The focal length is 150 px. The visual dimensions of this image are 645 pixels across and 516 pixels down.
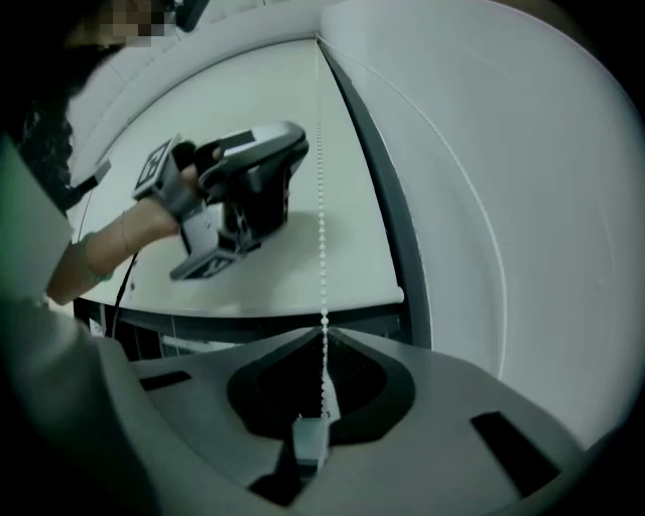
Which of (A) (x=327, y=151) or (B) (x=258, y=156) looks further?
(A) (x=327, y=151)

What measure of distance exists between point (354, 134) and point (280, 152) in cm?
24.0

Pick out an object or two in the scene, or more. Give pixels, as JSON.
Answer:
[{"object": "chain", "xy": [320, 203]}]

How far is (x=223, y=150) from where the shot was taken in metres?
0.10

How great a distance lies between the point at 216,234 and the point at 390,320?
0.24 m

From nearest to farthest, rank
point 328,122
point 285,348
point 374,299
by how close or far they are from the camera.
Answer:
point 285,348 → point 374,299 → point 328,122

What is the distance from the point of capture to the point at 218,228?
0.11 meters

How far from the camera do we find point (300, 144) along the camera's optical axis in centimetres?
13.9

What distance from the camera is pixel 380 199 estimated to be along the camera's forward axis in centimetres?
23.7

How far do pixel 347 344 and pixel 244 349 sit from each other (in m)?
0.06

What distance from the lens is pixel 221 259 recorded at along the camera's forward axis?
5.07 inches

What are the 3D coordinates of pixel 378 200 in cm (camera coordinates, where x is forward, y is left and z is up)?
(24.0, -9.1, 9.3)

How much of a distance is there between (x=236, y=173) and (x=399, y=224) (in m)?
0.22

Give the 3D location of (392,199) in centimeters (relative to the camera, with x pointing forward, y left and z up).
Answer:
(21.9, -10.7, 8.8)

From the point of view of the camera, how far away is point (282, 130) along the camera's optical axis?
0.389ft

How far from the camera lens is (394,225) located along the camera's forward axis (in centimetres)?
21.4

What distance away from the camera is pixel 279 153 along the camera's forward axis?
13.0cm

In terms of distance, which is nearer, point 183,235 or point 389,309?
point 183,235
